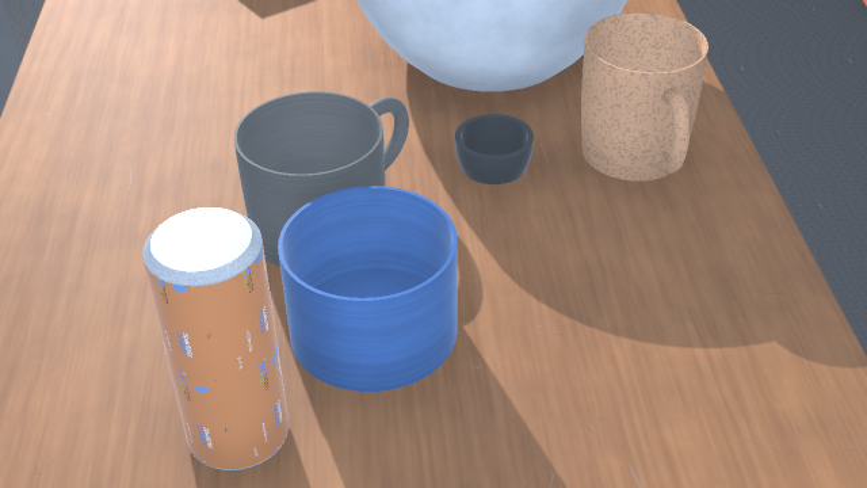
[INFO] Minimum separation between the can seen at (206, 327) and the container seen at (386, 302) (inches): 1.1 inches
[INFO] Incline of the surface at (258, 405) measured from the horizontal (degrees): 90 degrees
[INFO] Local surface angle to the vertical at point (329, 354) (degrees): 0 degrees
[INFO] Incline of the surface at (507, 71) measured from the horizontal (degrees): 57 degrees
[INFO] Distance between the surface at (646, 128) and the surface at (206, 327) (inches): 13.5 inches
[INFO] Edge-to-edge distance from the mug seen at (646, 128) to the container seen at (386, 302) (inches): 6.3 inches
